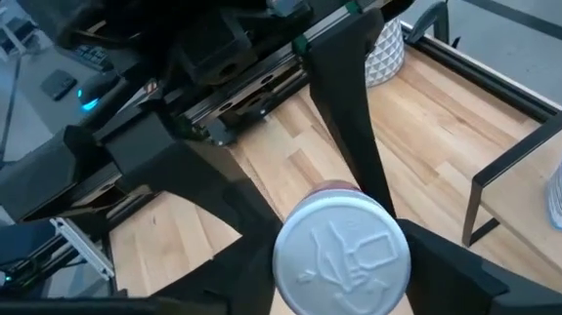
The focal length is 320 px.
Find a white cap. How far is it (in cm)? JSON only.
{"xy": [340, 255], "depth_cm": 8.8}
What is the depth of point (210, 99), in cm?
12.2
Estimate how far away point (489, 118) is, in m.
0.491
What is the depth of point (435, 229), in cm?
43.7
